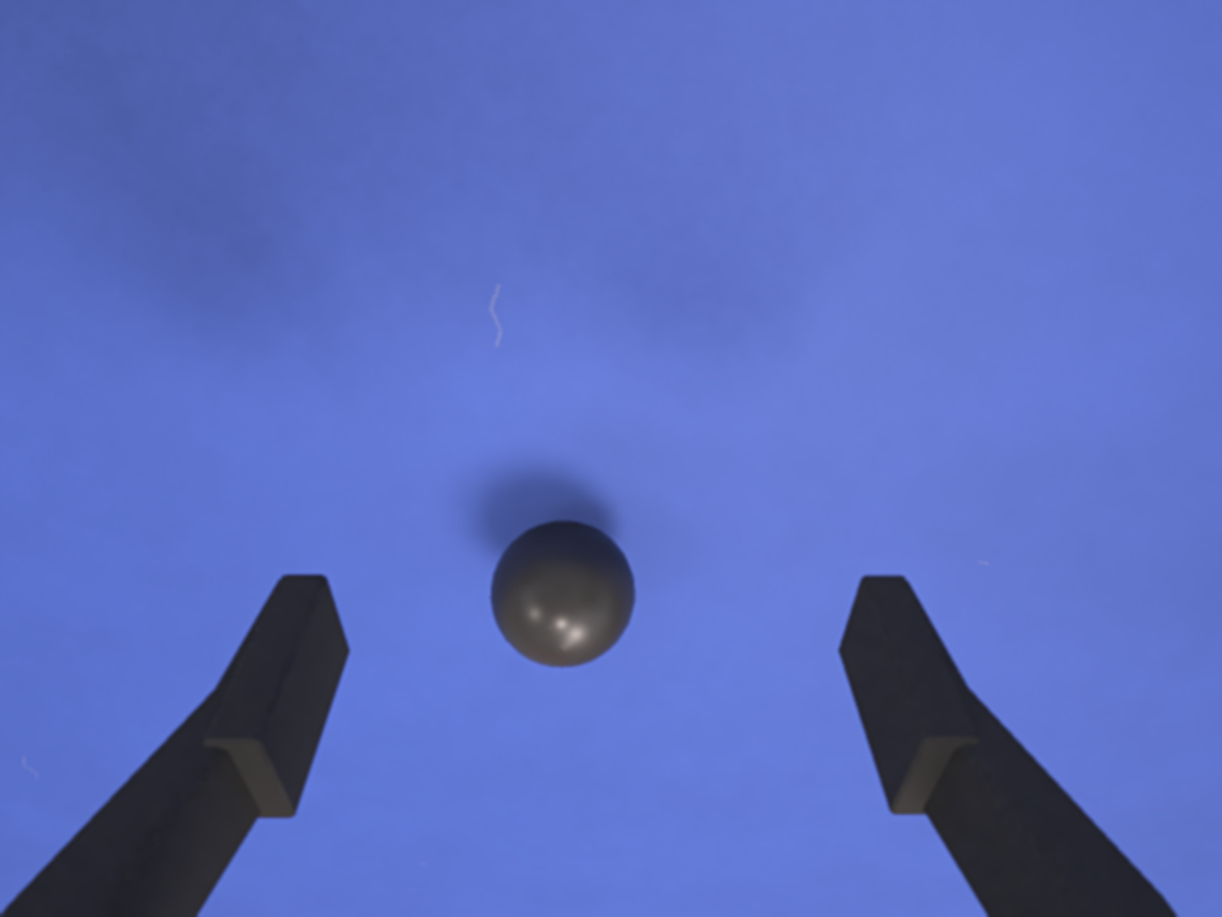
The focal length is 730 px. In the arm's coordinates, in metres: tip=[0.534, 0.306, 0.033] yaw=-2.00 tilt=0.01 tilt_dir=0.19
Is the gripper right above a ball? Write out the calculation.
Ball: at (562, 593)
Going straight down, the gripper lands at: (597, 419)
Gap right in the picture ≈ -0.009 m
Gap up in the picture ≈ -0.029 m
Picture right, in the arm's axes = (cos(yaw), sin(yaw)) = (cos(-2.00), sin(-2.00)) = (-0.416, -0.909)
Picture up, in the arm's axes = (-sin(yaw), cos(yaw)) = (0.909, -0.416)
Move = gap right × picture right + gap up × picture up = -0.009 × (-0.416, -0.909) + (-0.029) × (0.909, -0.416) = (-0.023, 0.020) m
Goal = tip + move = (0.534, 0.306) + (-0.023, 0.020) = (0.511, 0.326) m
Distance to move = √((-0.023)² + 0.020²) = 0.030 m
Lined up (within 0.02 m)? 0.030 ≥ 0.02, so no
